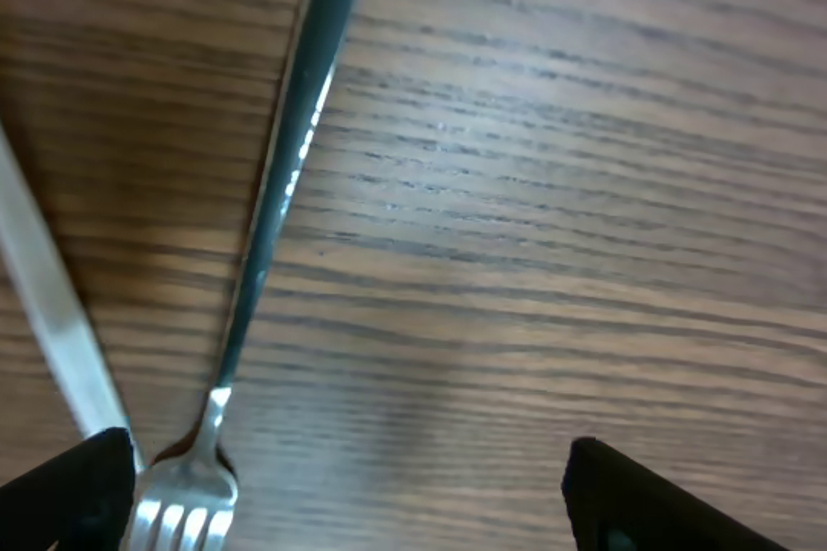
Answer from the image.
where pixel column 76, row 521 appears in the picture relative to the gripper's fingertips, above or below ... below
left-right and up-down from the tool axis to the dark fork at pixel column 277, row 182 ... left by 1.6cm, then up by 4.1cm
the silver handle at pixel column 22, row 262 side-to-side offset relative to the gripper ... left by 7.5cm
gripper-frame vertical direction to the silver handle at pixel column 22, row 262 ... up
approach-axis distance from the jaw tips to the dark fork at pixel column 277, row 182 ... 4.2cm
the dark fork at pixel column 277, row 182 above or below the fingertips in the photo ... above
